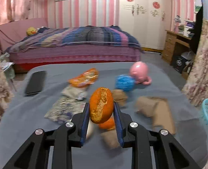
The actual distance between the orange peel at (x=101, y=106) and pixel (x=17, y=102) is close to 14.4 inches.
Looking through the camera, the orange peel at (x=101, y=106) is about 4.2 inches away.
In terms of distance to the camera, between pixel (x=17, y=102) and pixel (x=120, y=5) the larger belongs to pixel (x=120, y=5).
Pixel (x=176, y=96) is at a depth of 13.1 inches.
Relative to the camera, pixel (x=170, y=13) sits at a depth of 74.4 inches.
